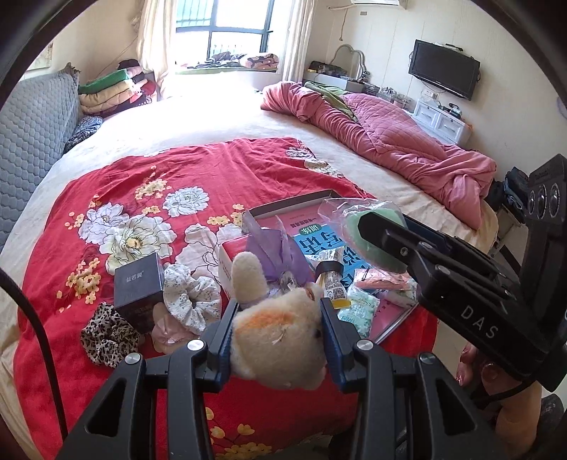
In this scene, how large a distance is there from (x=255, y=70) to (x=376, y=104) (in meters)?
2.273

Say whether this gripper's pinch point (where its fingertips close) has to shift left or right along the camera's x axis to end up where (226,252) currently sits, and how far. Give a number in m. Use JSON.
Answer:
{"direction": "left", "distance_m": 0.064}

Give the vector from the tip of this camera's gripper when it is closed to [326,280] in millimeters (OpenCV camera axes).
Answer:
(64, 12, 172)

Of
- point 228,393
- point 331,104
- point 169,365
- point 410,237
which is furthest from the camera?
point 331,104

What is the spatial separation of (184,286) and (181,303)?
0.030 metres

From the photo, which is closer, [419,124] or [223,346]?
[223,346]

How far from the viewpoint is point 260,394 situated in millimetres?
218

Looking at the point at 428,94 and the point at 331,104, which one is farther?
the point at 428,94

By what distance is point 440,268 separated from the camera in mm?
73

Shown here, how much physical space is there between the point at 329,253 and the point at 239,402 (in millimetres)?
248

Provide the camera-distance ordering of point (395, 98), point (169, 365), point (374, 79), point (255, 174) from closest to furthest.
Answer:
point (169, 365), point (255, 174), point (395, 98), point (374, 79)

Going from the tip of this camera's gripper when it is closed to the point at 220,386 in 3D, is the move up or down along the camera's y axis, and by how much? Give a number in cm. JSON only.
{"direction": "down", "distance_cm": 1.7}

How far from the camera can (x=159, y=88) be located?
163.4 cm

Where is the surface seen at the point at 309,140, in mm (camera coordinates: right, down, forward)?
(111, -428, 788)

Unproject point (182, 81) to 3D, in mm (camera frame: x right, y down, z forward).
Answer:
(-1206, -2036, 1870)

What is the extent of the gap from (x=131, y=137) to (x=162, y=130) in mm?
148

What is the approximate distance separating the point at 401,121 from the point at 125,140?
126.6 cm

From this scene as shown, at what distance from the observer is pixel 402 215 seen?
15.1cm

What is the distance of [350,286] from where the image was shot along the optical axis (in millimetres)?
311

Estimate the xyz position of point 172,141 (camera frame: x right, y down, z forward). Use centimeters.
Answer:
(-40.2, -39.3, 66.3)

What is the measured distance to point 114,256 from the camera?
1.021 feet

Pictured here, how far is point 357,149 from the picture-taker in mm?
766

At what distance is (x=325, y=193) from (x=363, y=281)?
0.234 meters

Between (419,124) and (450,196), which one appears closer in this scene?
(450,196)

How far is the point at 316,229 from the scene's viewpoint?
0.420 m

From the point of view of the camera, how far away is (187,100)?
3.826 feet

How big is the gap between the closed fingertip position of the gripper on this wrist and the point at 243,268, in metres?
0.037
